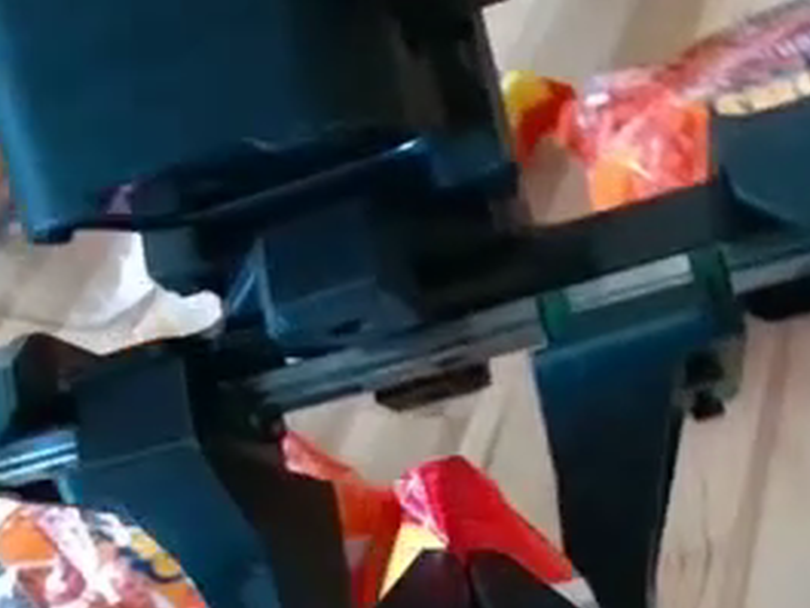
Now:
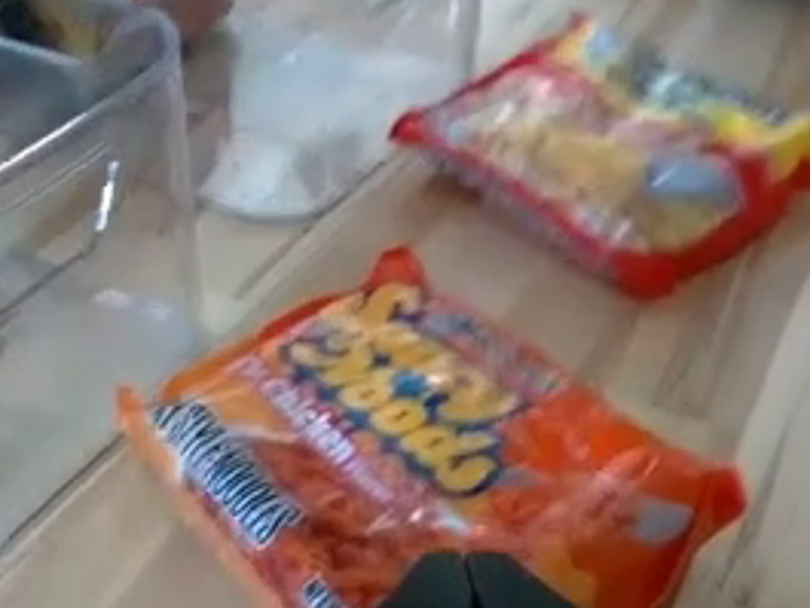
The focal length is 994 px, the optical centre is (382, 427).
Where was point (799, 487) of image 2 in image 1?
[504, 453]
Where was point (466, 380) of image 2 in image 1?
hidden
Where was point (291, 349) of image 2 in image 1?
hidden
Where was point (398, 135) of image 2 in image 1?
hidden
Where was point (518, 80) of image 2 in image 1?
hidden
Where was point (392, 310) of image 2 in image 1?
hidden
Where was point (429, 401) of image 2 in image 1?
hidden
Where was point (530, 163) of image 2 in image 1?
hidden
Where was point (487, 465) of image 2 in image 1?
hidden
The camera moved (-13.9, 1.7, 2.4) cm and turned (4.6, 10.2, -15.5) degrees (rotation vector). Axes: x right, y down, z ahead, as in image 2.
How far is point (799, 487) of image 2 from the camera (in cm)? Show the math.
In image 1: (504, 453)
Lens distortion: small
With the camera's turn undone = (504, 453) rotated by (-4.6, -10.2, 15.5) degrees = (306, 540)
Disparity in x = 306 − 799 = -493 px
Pixels from centre = 306 − 382 = -76 px
Depth = (focal length × move right − pixels from centre × move ahead) ÷ disparity = (994 × (-13.9) − (-76) × 2.4) ÷ (-493) = (-13816.6 − (-182.4)) ÷ (-493) = -13634.2 ÷ (-493) = 27.7 cm
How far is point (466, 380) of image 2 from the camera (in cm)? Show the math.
In image 1: hidden, so can't triangulate
Estimated depth ≈ 26.8 cm
